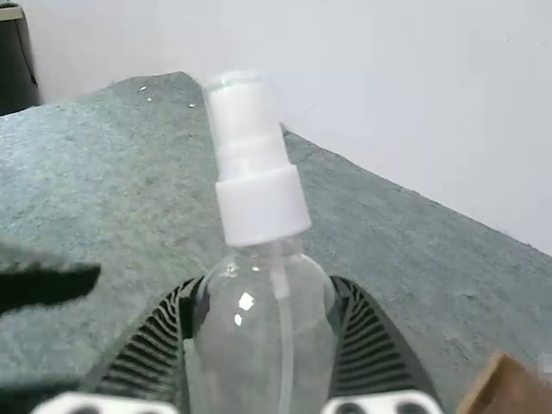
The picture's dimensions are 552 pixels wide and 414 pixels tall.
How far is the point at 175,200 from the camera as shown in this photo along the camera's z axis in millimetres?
386

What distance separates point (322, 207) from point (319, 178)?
0.050m

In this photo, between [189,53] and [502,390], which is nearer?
[502,390]

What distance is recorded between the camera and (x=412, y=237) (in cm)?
39.4

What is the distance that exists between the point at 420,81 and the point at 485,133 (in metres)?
0.082

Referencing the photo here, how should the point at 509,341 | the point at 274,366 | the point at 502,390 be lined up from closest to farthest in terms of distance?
the point at 274,366 < the point at 502,390 < the point at 509,341

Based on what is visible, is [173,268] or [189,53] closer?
[173,268]

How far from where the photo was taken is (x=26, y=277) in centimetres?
12.7

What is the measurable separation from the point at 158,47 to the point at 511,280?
604mm

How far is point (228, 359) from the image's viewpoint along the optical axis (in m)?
0.106

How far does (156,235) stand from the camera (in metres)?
0.347

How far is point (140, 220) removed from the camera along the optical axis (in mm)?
360

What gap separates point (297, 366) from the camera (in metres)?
0.106

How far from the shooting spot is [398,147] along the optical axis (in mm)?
449

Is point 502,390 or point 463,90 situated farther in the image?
point 463,90

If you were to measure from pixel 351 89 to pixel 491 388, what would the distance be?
13.06 inches

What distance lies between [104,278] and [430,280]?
27.9 cm

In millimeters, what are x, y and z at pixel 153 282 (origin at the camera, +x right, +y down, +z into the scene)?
(-104, 59, 309)

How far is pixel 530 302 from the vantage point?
13.80 inches

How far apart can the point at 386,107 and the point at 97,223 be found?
321 millimetres

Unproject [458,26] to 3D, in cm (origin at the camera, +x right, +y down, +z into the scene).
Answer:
(16.0, -16.6, 35.8)

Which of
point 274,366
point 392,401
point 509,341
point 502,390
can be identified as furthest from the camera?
point 509,341

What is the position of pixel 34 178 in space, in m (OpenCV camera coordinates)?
(-0.251, -0.029, 0.392)
